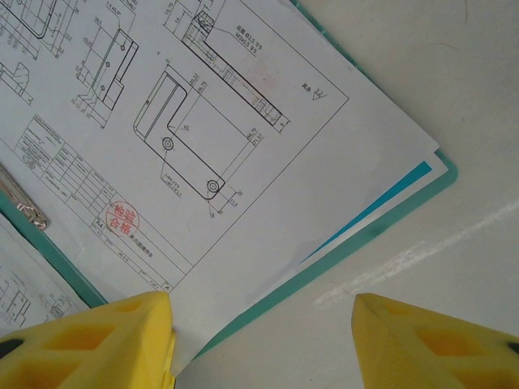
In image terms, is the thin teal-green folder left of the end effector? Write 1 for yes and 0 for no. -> 1
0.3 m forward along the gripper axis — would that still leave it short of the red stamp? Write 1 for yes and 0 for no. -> 0
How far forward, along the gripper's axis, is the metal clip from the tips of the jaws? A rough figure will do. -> 0.16 m
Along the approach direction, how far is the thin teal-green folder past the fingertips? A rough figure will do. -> 0.15 m
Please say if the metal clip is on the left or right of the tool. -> Left
